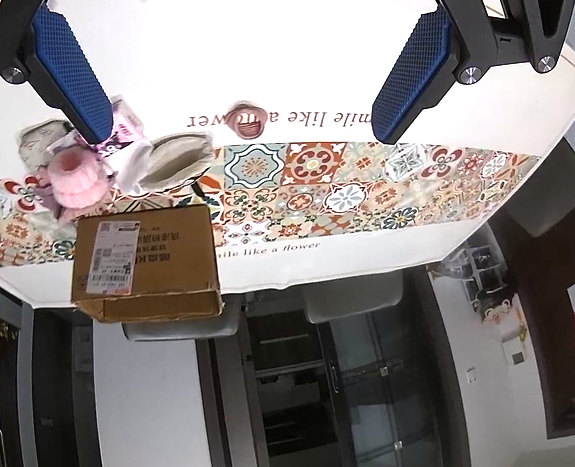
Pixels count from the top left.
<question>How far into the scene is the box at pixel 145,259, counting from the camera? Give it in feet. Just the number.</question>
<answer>1.4</answer>
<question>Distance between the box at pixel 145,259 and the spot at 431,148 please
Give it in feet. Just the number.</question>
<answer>1.7</answer>
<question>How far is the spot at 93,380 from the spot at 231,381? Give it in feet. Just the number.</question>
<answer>8.5</answer>
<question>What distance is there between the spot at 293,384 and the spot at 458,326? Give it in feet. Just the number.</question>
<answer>7.6</answer>
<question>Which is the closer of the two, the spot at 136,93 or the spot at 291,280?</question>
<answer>spot at 136,93</answer>
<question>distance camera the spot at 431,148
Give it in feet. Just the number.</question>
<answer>1.6</answer>
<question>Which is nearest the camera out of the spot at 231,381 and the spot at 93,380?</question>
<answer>spot at 231,381</answer>
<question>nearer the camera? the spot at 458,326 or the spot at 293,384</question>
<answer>spot at 458,326</answer>
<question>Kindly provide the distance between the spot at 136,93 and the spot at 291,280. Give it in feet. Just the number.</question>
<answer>2.3</answer>
